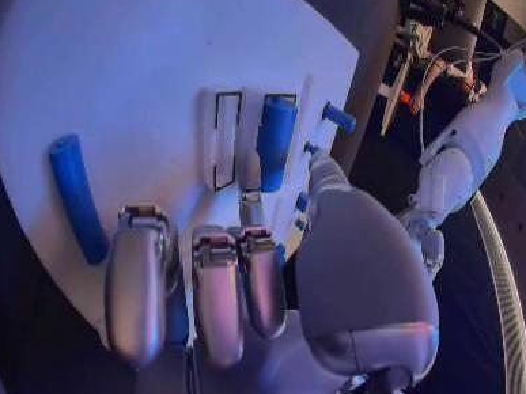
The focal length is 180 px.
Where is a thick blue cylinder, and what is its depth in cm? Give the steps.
Location: (277, 116)
Opposite edges: (258, 140), (288, 146)
Size in the image = √((288 - 258)² + (146 - 140)²) = 31 px
Real size ≈ 2.3 cm
Distance from the camera = focal length × real size / size in the image = 180 × 2.3 / 31 = 13.4 cm
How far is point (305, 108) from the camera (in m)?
0.196
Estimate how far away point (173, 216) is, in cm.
11.4
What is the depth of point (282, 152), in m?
0.140
